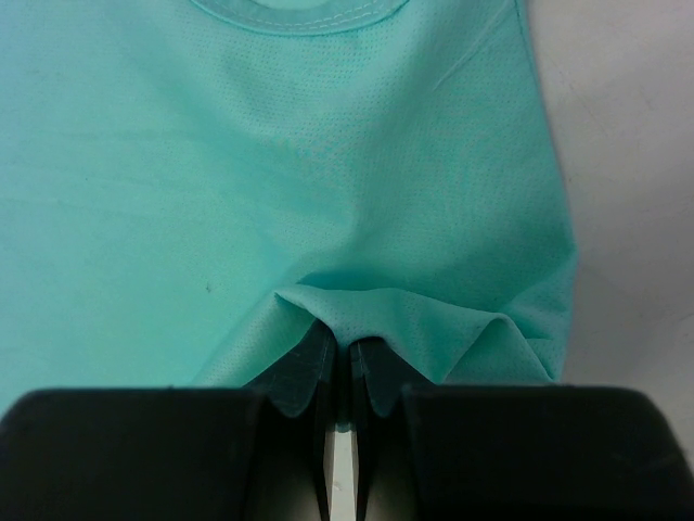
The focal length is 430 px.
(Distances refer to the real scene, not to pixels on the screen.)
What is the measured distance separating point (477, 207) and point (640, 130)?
65 mm

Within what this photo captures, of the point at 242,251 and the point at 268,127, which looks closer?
the point at 268,127

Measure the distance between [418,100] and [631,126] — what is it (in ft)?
0.27

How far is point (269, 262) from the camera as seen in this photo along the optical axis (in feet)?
0.67

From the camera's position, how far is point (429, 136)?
183mm

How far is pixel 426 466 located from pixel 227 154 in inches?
7.41

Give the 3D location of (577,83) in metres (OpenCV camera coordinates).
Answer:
(0.090, -0.068, 0.163)

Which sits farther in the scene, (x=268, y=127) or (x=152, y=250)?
(x=152, y=250)

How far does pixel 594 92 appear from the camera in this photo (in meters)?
0.16

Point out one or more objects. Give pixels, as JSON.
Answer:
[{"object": "collar", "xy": [293, 13]}]

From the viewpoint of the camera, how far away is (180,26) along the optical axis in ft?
0.60

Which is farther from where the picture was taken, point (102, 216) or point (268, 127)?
point (102, 216)

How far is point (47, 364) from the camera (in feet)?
0.78

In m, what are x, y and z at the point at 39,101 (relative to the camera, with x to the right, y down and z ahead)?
(-0.152, -0.078, 0.210)

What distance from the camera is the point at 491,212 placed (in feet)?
0.60

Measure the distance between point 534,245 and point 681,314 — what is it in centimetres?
6.2

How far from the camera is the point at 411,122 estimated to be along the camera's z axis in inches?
7.10

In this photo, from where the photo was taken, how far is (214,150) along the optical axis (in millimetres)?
198
